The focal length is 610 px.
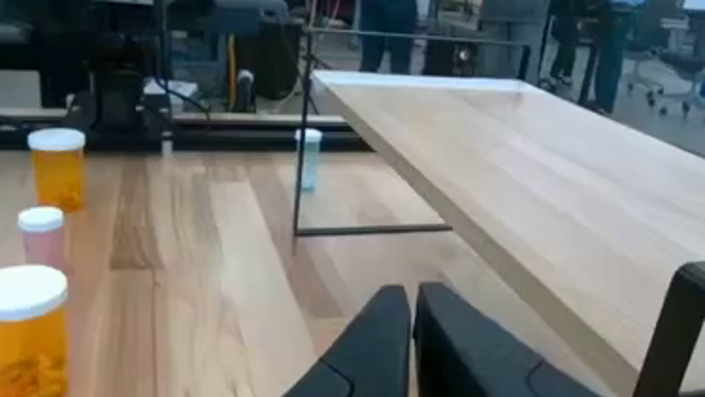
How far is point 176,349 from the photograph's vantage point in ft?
1.25

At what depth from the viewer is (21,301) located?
294mm

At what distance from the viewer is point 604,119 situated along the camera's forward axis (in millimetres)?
442

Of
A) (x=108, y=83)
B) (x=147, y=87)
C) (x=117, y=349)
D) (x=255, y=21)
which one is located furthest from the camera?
(x=255, y=21)

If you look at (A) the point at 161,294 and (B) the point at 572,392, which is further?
(A) the point at 161,294

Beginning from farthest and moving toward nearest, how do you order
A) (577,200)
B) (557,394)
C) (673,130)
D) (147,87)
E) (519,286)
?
(673,130) → (147,87) → (577,200) → (519,286) → (557,394)

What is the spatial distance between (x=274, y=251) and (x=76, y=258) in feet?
0.51

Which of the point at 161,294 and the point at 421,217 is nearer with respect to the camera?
the point at 161,294

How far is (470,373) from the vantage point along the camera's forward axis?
7.1cm

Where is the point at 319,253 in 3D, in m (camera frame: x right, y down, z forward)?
(-0.028, 0.047, 0.524)

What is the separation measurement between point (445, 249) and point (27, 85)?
0.86 m

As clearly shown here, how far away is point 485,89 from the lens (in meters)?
0.50

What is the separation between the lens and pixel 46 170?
0.52m

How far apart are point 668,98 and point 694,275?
4.84 metres

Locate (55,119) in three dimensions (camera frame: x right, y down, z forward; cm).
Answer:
(-36.9, -9.8, 75.6)

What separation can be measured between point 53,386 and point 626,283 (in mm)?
285

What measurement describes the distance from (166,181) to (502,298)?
366 mm

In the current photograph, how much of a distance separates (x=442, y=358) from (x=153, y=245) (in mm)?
458

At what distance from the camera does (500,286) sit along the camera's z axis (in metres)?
0.50

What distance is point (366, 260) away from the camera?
1.701 feet

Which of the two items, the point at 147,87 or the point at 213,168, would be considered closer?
the point at 213,168

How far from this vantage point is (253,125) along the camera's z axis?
2.673 feet

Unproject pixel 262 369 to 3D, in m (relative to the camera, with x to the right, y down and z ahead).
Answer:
(-0.055, 0.105, 0.370)
